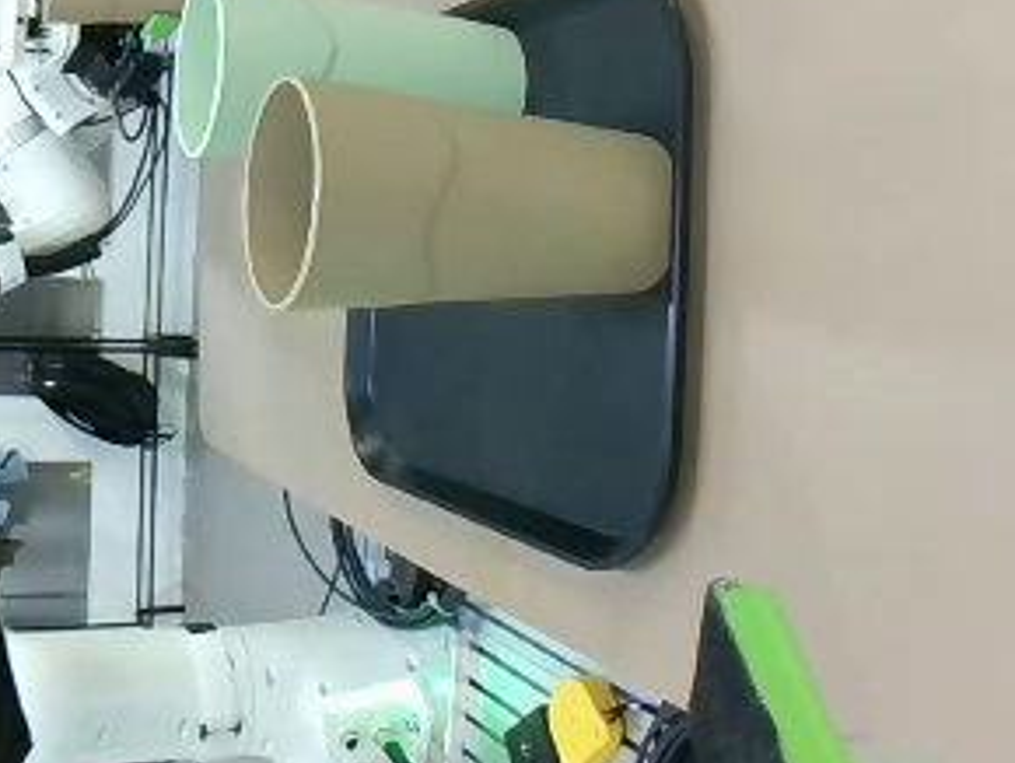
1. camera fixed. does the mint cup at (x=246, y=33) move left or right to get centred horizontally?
Right
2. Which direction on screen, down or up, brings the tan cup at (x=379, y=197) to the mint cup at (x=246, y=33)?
Up
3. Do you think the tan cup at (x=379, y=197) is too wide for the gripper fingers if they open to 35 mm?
Yep
